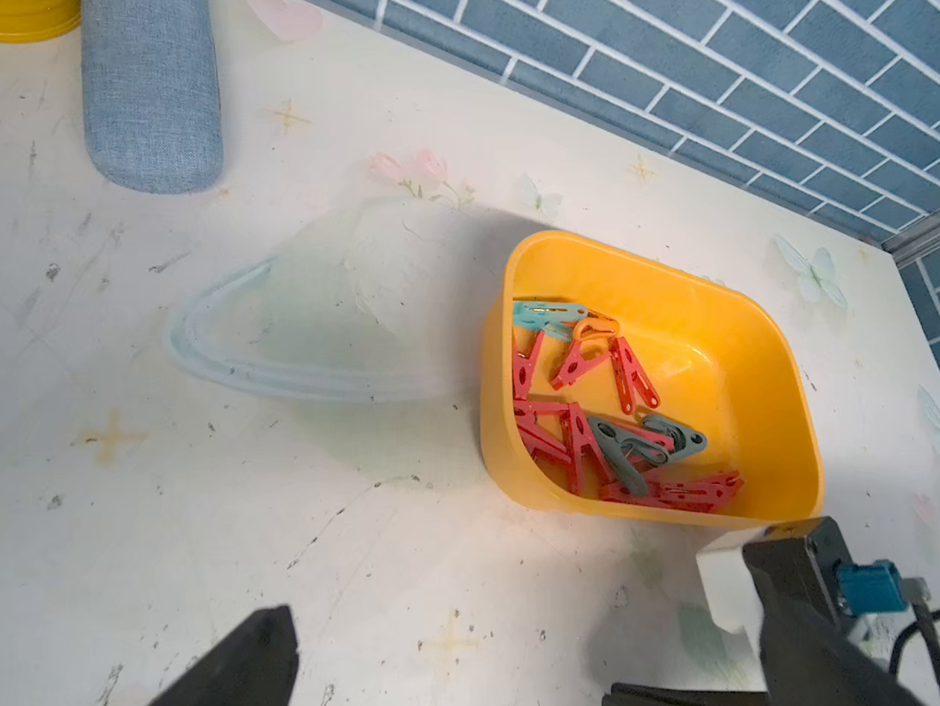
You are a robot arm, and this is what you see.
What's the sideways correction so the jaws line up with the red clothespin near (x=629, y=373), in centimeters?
right: 7.7
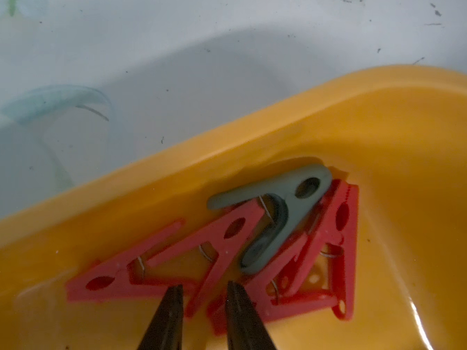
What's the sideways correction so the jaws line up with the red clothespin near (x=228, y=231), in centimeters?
right: 1.1
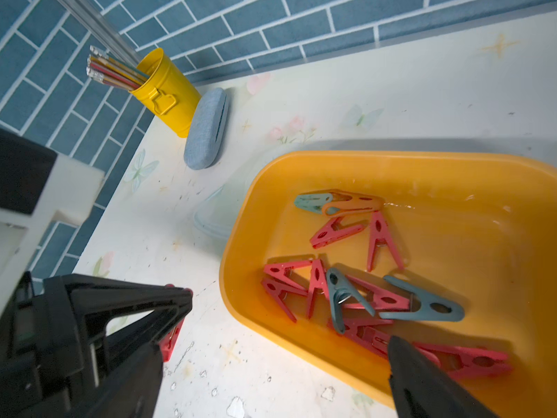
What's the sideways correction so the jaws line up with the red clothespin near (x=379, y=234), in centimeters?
right: 10.8
